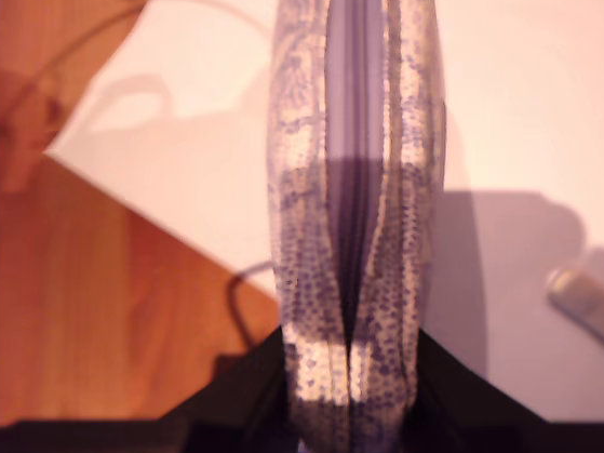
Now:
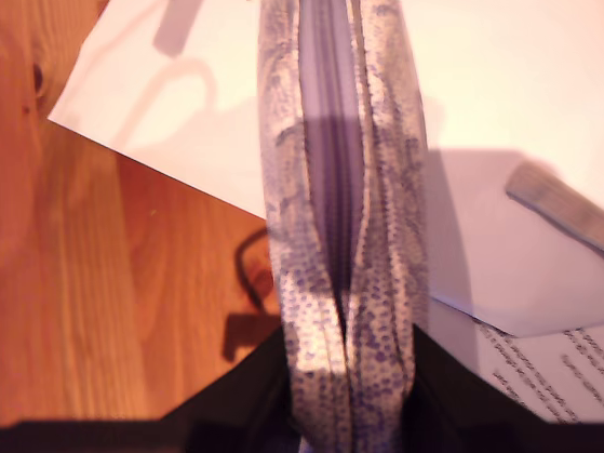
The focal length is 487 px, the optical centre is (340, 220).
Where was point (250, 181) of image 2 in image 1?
[267, 248]
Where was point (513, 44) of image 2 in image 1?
[571, 132]
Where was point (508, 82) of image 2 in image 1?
[562, 173]
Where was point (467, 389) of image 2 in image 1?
on the gripper
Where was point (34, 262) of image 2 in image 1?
[26, 309]
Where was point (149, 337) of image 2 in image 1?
[137, 412]
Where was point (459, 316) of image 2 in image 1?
hidden
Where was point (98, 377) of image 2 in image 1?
hidden
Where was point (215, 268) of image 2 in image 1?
[218, 342]
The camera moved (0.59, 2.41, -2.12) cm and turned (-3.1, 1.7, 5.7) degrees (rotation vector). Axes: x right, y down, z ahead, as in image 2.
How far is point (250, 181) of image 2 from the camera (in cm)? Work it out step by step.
Match in image 1: (267, 248)
Lens distortion: small
Corrected for the turn = (267, 248) rotated by (3.1, -1.7, -5.7) degrees = (254, 230)
Shift in y = 230 − 181 = 49 px
Pixels from centre = 230 − 220 = 10 px
Depth = (focal length × move down − pixels from centre × move ahead) / shift = (487 × 2.41 − 10 × (-2.12)) / 49 = (1173.67 − (-21.2)) / 49 = 1194.87 / 49 = 24.4 cm
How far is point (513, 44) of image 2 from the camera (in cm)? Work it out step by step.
Match in image 1: (571, 132)
Lens distortion: small
Corrected for the turn = (571, 132) rotated by (3.1, -1.7, -5.7) degrees = (545, 84)
Shift in y = 84 − 44 = 40 px
Pixels from centre = 84 − 220 = -136 px
Depth = (focal length × move down − pixels from centre × move ahead) / shift = (487 × 2.41 − (-136) × (-2.12)) / 40 = (1173.67 − 288.32) / 40 = 885.35 / 40 = 22.1 cm
